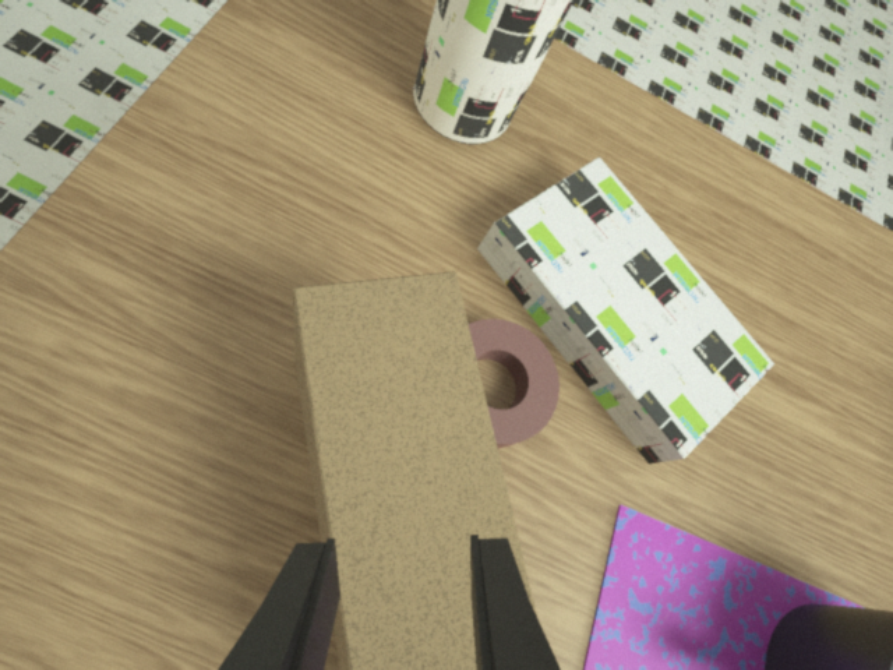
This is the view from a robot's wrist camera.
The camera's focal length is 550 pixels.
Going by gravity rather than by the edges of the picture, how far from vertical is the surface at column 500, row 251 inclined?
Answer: around 0 degrees
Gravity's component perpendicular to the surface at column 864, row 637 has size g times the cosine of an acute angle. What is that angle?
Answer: around 89 degrees
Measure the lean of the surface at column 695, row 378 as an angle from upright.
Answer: around 90 degrees
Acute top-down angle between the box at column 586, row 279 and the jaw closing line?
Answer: around 53 degrees
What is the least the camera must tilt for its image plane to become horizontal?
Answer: around 23 degrees
